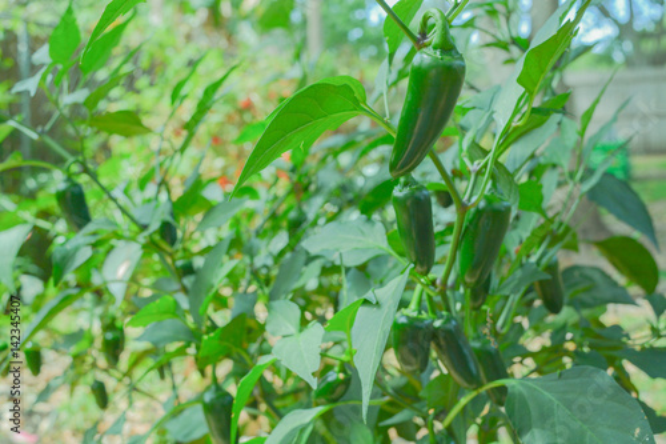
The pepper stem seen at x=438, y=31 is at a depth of 0.457 metres.
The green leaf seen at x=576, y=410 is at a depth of 0.537 metres.
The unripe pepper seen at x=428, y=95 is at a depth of 0.463 metres.
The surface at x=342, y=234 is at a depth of 0.629 metres.
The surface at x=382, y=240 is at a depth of 0.615 metres.
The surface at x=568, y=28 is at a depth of 0.463 metres.
